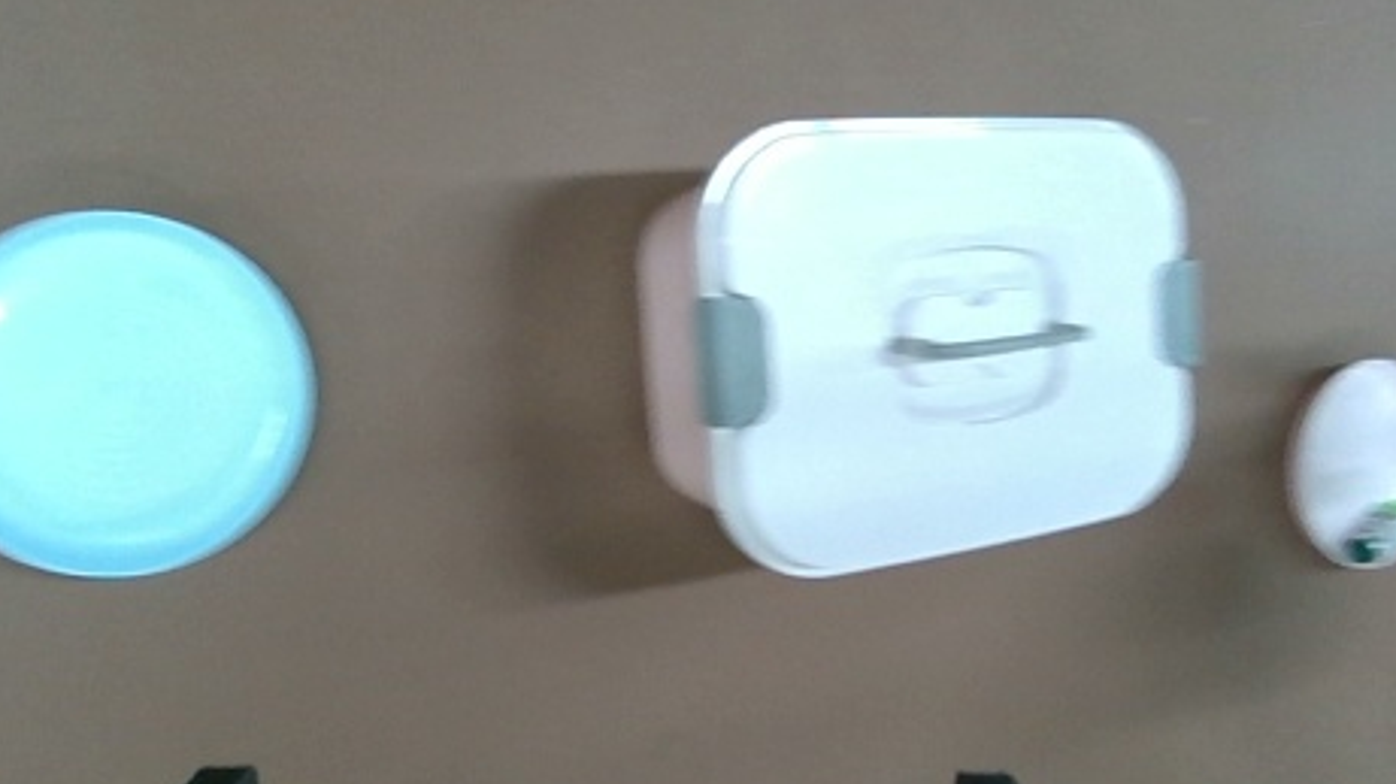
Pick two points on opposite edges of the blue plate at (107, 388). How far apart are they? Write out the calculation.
True size ~ 18.5 cm
Edge pixels: (105, 213), (105, 576)
Size in pixels = 576 - 213 = 363 px
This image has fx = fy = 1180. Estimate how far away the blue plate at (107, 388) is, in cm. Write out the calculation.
Depth = focal length * true size / size in pixels = 1180 * 18.5 / 363 = 60.1 cm
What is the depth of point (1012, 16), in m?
0.848
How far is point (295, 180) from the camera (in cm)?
64.1
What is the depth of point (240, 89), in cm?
62.7
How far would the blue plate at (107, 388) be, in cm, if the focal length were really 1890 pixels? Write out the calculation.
Depth = focal length * true size / size in pixels = 1890 * 18.5 / 363 = 96.3 cm
